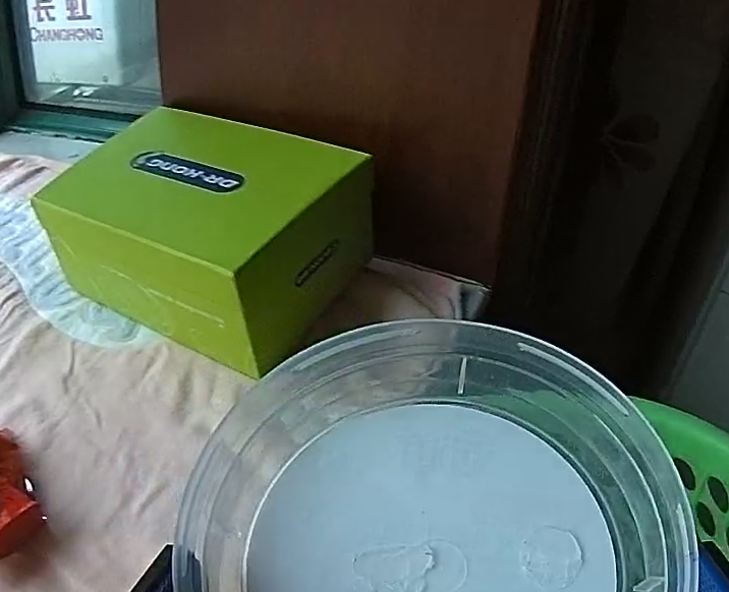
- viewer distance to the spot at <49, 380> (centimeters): 38.0
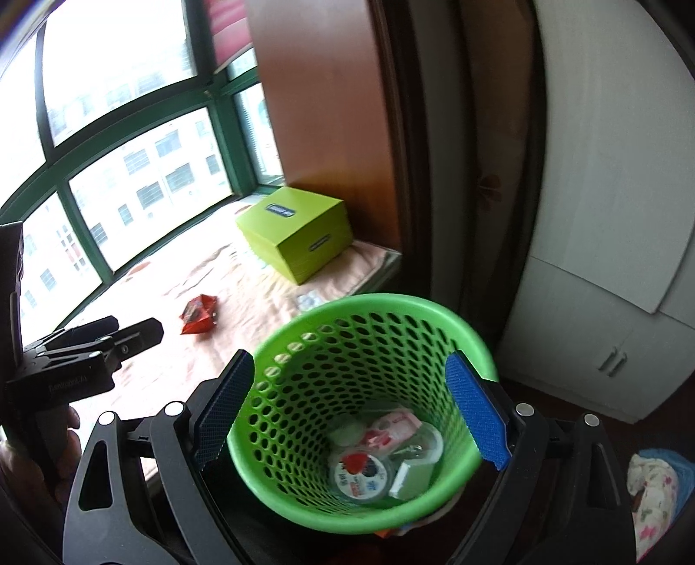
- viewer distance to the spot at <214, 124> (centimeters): 75.7
